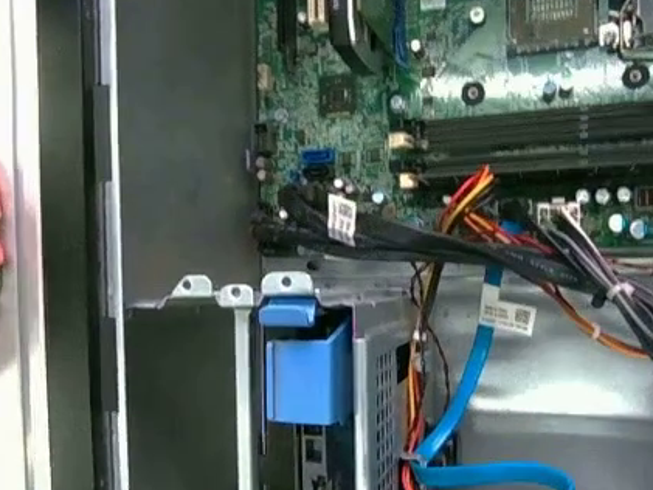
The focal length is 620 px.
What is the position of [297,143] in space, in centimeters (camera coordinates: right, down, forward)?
(-1.6, -5.6, 34.7)

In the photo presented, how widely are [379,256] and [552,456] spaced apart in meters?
0.150

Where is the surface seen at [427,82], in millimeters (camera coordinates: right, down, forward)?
(52, -83, 325)

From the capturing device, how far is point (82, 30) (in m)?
0.206

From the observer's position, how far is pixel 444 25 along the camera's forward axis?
0.323m

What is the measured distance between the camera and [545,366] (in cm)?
31.4

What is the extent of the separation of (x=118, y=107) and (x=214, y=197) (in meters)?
0.092

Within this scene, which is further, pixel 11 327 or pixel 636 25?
pixel 11 327

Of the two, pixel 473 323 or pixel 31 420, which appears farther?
pixel 31 420

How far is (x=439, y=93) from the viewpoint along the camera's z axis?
32.2 centimetres

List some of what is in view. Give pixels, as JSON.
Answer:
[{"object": "flat blue wire", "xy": [503, 473]}]

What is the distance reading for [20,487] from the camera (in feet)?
1.400

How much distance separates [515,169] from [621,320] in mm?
90

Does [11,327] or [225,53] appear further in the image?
[11,327]

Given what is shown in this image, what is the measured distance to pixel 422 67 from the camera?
32.6 cm

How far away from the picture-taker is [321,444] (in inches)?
7.58

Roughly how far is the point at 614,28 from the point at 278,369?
0.753 feet

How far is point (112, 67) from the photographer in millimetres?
208
